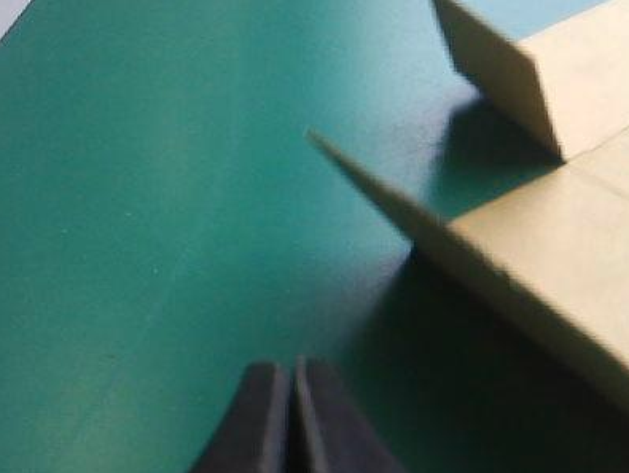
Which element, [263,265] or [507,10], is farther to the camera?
[507,10]

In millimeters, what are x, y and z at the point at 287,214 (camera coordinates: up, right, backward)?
(12, -14, -407)

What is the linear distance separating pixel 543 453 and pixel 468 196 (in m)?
0.150

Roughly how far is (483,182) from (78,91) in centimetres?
27.0

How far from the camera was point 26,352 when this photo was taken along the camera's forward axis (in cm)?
34.9

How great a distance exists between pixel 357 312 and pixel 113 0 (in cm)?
38.0

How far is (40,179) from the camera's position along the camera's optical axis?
443mm

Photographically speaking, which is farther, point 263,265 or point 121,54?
point 121,54

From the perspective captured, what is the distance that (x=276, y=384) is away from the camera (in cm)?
10.7

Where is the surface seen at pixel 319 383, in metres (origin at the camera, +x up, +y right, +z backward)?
(-0.020, 0.001, -0.109)

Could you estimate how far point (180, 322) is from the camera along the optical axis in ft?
1.170

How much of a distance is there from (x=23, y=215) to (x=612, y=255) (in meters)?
0.299

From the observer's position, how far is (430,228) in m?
0.313

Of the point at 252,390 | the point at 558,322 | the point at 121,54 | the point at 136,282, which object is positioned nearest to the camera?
the point at 252,390

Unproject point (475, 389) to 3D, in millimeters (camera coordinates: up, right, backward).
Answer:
(-61, 64, -321)

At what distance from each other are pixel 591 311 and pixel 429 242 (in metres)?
0.077

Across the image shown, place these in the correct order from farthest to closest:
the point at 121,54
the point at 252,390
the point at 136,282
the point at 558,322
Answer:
the point at 121,54 > the point at 136,282 > the point at 558,322 > the point at 252,390

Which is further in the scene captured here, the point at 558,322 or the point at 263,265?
the point at 263,265

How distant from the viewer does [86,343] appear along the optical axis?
1.151ft

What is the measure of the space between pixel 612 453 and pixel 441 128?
0.707ft

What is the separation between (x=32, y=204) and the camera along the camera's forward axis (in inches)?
16.80

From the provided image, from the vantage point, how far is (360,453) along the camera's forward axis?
3.52 inches

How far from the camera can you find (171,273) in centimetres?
38.0
